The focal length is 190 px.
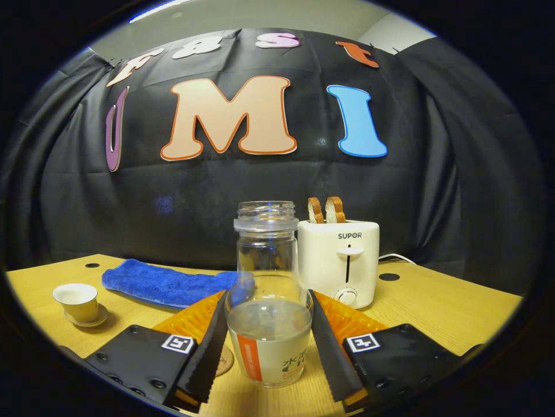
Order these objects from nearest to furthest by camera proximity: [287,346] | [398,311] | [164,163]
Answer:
[287,346]
[398,311]
[164,163]

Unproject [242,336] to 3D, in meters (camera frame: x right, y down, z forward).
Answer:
(-0.022, 0.091, 0.089)

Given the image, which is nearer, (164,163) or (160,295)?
(160,295)

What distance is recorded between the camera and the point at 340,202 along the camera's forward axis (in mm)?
349

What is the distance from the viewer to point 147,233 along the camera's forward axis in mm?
488

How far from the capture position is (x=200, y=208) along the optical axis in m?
0.480

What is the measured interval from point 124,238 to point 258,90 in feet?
2.352

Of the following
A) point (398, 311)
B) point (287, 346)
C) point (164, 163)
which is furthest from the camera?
point (164, 163)

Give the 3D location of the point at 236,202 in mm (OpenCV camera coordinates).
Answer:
(-108, -19, 481)

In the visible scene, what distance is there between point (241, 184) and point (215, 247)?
8.46 inches

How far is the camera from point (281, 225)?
0.100m

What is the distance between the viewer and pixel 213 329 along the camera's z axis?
0.263 feet

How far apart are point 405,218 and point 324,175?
0.315 metres

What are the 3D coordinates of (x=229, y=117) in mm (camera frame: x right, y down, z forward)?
(-132, -292, 450)

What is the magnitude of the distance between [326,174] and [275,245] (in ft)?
1.402

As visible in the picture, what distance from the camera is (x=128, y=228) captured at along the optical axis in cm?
48.0

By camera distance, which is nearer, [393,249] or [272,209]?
[272,209]

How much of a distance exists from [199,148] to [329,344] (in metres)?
0.530

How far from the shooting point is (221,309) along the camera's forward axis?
108mm

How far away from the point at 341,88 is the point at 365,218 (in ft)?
1.647

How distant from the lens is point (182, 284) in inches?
12.26

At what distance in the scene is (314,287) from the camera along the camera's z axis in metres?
0.264
